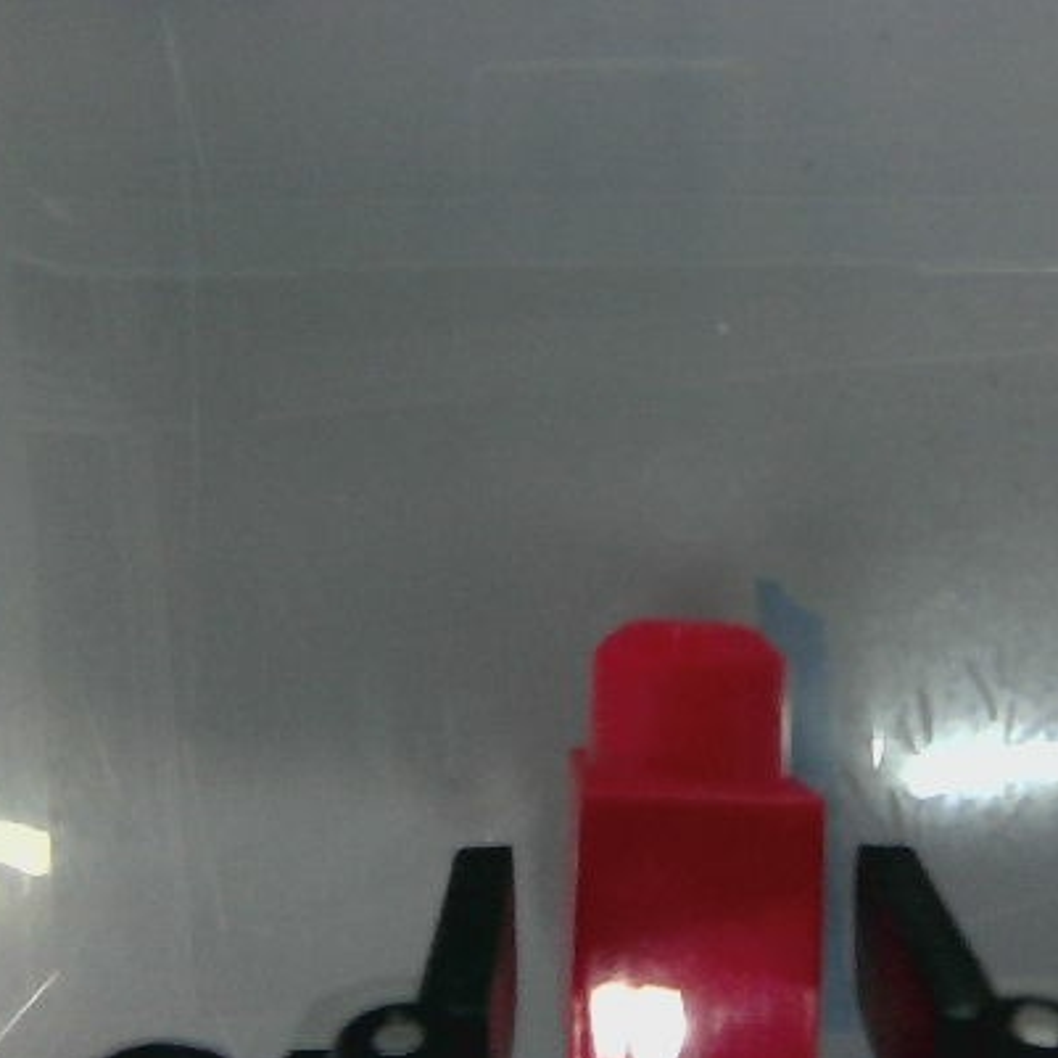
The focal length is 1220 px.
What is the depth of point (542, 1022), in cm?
18.9
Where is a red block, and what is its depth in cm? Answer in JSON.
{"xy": [697, 895], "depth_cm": 14.7}
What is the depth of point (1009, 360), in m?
0.185
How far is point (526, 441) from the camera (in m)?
0.183
